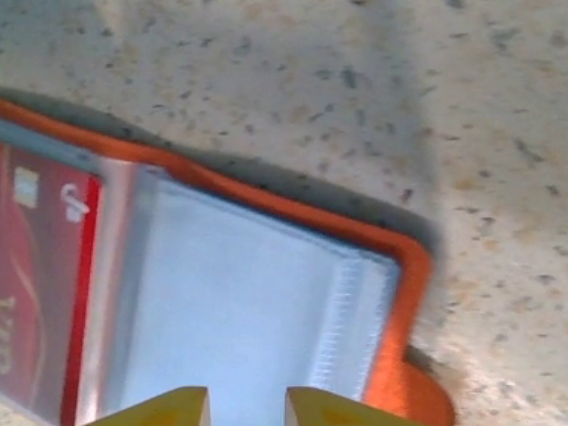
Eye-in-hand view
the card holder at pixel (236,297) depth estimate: 146 mm
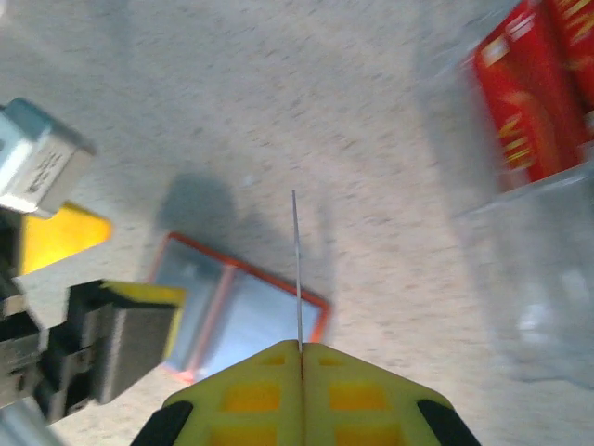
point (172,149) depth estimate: 310 mm
